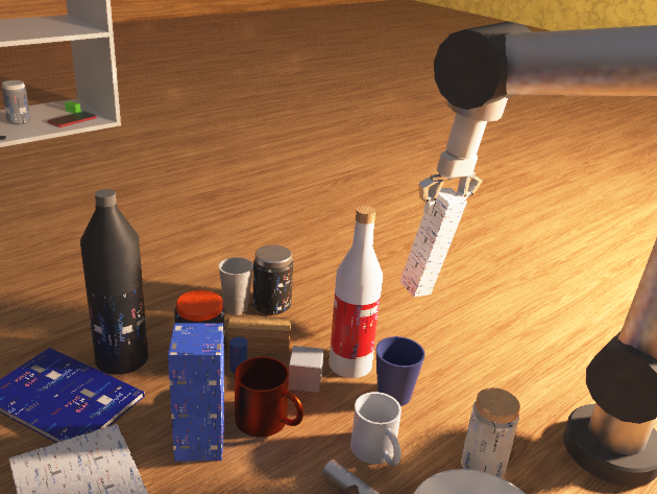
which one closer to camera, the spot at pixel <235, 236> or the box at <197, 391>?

the box at <197, 391>

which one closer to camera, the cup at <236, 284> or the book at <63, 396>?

the book

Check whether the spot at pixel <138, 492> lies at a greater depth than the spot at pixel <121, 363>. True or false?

false

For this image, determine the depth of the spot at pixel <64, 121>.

2.127 m

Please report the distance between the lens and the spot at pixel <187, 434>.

0.947 m

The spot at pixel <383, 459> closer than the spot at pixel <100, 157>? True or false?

true

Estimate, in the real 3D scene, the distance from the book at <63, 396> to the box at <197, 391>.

0.282 m

